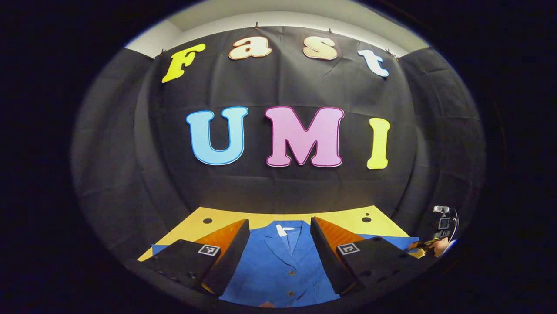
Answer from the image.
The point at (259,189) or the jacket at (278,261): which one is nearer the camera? The jacket at (278,261)
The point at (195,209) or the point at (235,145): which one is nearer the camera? The point at (235,145)
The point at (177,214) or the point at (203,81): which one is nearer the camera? The point at (203,81)
